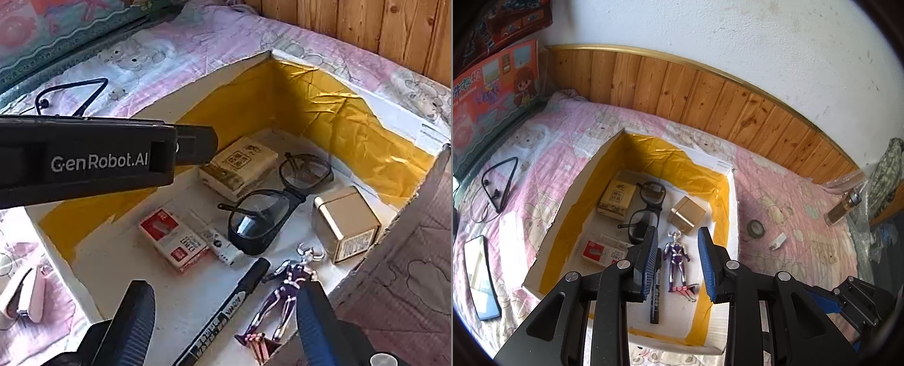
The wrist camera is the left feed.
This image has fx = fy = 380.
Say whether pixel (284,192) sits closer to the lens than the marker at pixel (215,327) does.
no

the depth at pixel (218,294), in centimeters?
I'd say 33.2 cm.

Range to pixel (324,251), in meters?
I'd estimate 0.352 m.

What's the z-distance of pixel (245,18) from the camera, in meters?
Roughly 0.699 m.

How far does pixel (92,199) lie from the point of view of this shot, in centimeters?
Pixel (92,199) sits about 33.7 cm away.

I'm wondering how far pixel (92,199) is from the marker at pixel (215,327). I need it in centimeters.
I'd say 16.1 cm.

